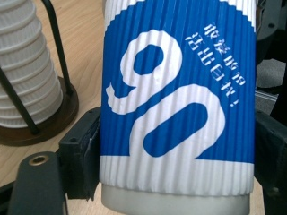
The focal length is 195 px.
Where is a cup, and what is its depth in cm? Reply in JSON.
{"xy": [177, 111], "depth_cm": 5.9}
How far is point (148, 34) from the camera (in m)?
0.061
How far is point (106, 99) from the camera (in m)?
0.068
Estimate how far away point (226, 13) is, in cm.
6.0
